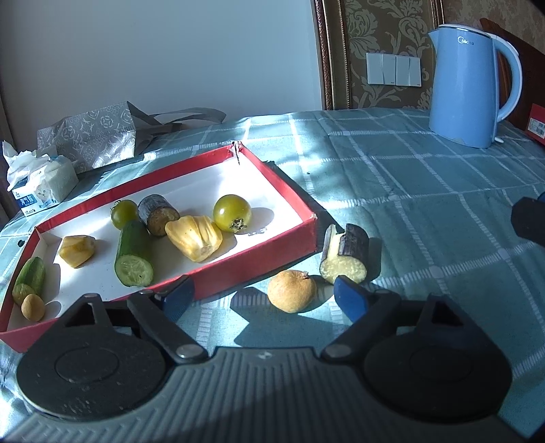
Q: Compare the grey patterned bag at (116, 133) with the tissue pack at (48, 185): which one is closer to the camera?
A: That's the tissue pack.
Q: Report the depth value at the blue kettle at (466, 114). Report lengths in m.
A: Roughly 0.325 m.
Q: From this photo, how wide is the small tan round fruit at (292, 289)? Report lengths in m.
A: Around 0.029 m across.
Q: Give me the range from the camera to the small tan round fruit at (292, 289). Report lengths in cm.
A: The camera is 15.3 cm from the small tan round fruit at (292, 289).
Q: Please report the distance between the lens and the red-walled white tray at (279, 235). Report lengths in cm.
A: It's 17.6 cm away.
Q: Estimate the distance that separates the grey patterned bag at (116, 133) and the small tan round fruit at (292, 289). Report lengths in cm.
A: ~47.9 cm
